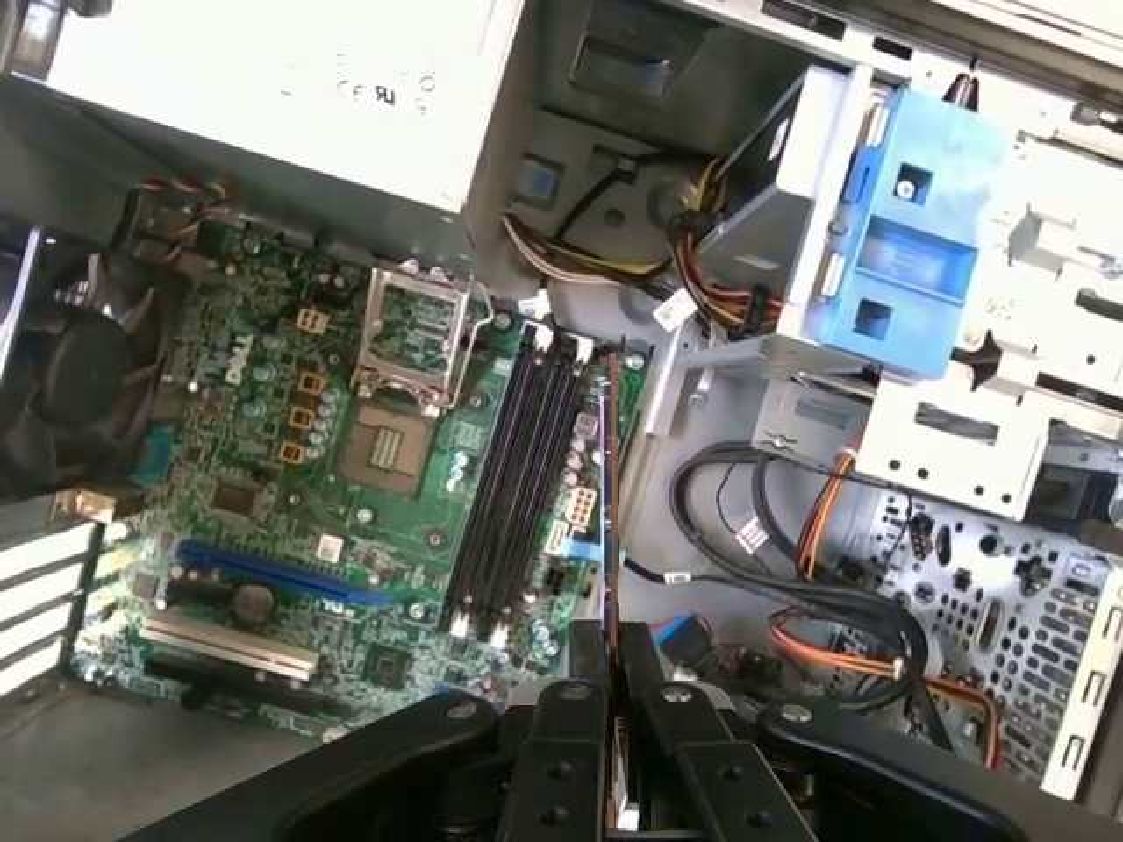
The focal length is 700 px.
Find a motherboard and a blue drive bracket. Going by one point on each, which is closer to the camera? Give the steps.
Motherboard: pixel (364, 535), depth ~ 35.8 cm
Blue drive bracket: pixel (906, 227), depth ~ 21.2 cm
Comparison: 21.2 < 35.8
Closer: blue drive bracket
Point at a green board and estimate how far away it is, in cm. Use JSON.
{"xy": [228, 490], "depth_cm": 35.1}
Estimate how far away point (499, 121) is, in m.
0.24
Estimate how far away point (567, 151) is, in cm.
36.4
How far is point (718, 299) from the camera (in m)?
0.34
